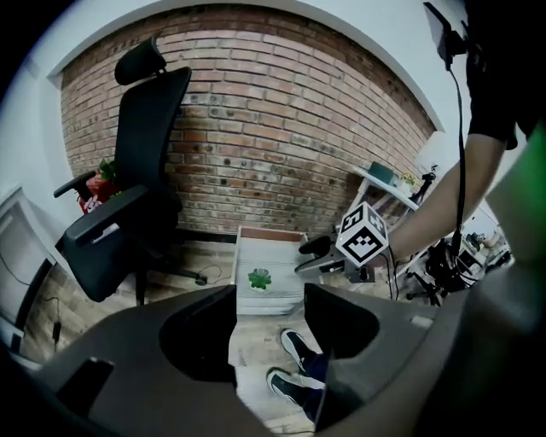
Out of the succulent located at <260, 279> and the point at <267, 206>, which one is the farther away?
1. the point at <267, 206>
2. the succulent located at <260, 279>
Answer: 1.
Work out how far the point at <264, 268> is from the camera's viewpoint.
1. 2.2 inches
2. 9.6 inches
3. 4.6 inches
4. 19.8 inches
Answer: 4.
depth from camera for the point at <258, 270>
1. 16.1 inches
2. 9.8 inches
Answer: 1.
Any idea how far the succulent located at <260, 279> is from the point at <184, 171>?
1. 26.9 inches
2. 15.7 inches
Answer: 1.
